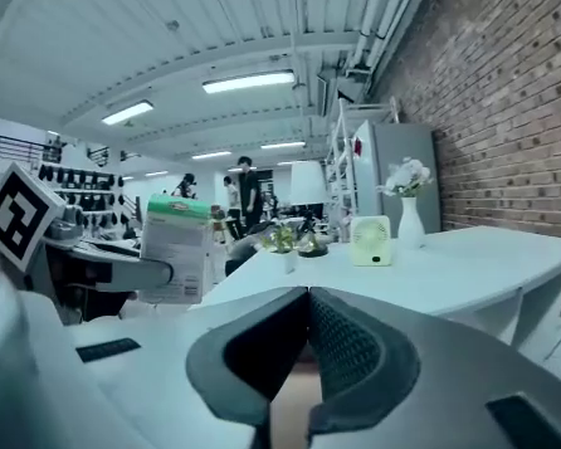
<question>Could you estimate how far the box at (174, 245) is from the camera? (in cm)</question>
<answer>20 centimetres</answer>
